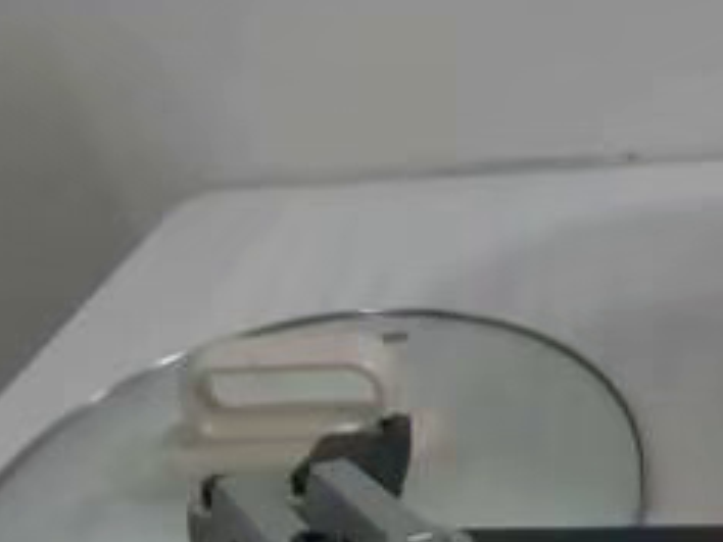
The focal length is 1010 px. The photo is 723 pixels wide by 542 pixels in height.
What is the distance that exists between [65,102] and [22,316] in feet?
0.636

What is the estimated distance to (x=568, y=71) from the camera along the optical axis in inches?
27.41

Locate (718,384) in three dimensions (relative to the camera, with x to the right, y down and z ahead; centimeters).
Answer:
(16.8, 5.5, 46.0)

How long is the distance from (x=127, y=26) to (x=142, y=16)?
14 mm

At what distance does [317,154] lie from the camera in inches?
30.10

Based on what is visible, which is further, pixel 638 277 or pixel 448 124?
pixel 448 124

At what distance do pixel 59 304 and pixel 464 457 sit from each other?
51.1cm

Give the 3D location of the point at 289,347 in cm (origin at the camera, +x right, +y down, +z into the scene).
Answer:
(-2.8, 3.2, 44.7)

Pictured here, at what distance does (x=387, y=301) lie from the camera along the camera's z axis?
1.927 ft

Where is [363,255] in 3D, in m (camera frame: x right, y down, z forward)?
(0.003, -0.010, 0.648)

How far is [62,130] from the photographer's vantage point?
2.613 feet

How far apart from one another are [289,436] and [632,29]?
395 mm

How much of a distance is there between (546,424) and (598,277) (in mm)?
144

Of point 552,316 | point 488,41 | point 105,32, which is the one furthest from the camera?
point 105,32

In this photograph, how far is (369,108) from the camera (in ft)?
2.426

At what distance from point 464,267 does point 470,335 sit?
0.088 metres

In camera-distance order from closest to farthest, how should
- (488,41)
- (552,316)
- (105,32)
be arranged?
(552,316), (488,41), (105,32)

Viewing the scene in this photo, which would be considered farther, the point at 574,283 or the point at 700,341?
the point at 574,283

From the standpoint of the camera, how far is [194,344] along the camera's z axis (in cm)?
58.2

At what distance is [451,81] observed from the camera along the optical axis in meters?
0.717

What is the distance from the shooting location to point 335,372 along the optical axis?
1.424ft

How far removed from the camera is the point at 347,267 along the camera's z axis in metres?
0.633
